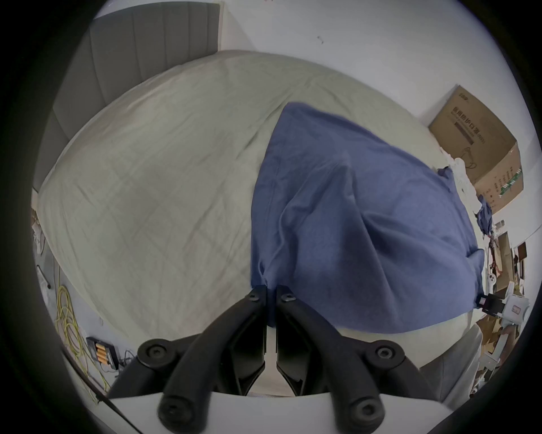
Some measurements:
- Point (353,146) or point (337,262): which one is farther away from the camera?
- Comparing point (337,262) and point (353,146), the more distant object is point (353,146).
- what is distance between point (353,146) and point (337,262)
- In the real scene, point (353,146) and point (337,262) are separated by 18.7 cm, point to point.
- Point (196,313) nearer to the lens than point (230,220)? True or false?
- True.
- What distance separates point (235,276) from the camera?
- Relative to the camera, point (235,276) sits at a depth of 11.3 cm.
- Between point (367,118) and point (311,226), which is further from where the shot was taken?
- Of point (311,226) and point (367,118), the one with the larger depth is point (367,118).
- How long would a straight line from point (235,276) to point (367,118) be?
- Measured point to point, point (235,276) and point (367,118) are 42.8 cm apart.
